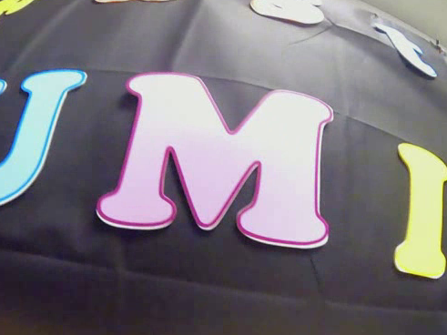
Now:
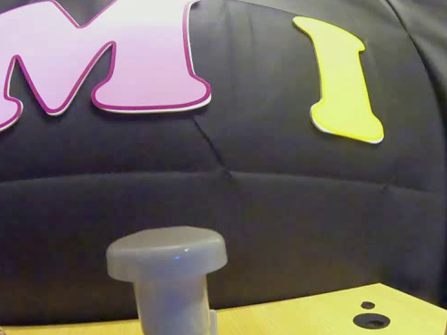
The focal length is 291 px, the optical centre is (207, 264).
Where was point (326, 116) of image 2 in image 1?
[405, 257]
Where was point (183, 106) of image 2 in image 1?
[306, 244]
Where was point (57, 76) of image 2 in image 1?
[210, 188]
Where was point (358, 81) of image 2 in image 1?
[437, 217]
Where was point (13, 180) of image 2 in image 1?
[153, 274]
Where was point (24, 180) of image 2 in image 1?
[164, 276]
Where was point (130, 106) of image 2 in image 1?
[266, 237]
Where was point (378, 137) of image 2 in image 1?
[440, 273]
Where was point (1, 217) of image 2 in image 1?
[133, 300]
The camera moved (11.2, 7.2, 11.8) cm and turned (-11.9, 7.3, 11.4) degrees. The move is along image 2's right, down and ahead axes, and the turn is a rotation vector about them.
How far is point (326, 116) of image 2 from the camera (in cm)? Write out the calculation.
Same point in image 1: (405, 257)
Lens distortion: too large to triangulate
Depth ≈ 36.7 cm
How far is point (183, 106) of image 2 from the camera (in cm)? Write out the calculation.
Same point in image 1: (306, 244)
Lens distortion: too large to triangulate
Depth ≈ 32.1 cm
